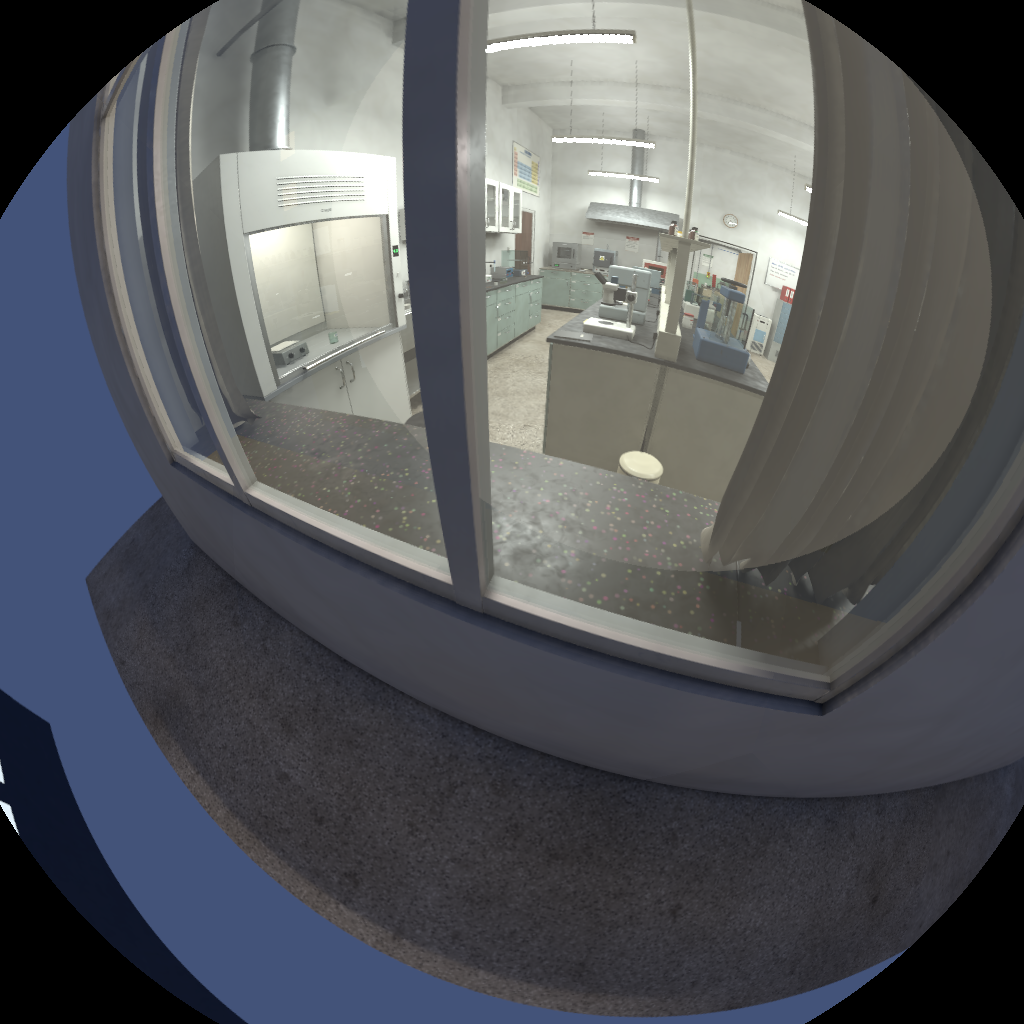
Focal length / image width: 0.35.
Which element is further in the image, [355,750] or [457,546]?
[355,750]

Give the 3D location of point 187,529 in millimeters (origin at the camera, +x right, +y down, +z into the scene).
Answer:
(-2113, 114, 1632)

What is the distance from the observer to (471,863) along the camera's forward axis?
79.3 cm

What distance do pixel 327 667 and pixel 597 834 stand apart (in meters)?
1.298

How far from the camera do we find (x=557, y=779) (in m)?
1.042

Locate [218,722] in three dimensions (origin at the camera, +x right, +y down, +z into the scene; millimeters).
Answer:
(-1350, 968, 1030)

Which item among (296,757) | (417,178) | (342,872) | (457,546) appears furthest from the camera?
(296,757)

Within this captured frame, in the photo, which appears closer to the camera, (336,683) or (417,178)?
(417,178)

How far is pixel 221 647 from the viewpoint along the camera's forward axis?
1311mm

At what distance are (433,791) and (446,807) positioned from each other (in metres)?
0.079

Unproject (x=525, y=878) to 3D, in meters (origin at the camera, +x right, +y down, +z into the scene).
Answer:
(0.046, 1.254, 0.752)

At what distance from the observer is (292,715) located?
114.2 cm

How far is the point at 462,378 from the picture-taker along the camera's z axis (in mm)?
295

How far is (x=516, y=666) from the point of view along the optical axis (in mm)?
599

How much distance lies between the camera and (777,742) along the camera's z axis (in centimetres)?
48.4

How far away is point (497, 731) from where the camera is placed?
1112 millimetres

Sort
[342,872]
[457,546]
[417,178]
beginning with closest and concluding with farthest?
[417,178], [457,546], [342,872]

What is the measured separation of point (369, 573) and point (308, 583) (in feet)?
1.151

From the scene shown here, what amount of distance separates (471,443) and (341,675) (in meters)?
1.424

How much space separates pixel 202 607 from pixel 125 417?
1164 mm

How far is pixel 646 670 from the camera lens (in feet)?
1.587

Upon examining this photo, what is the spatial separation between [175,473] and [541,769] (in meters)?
1.793

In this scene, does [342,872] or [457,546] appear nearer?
[457,546]
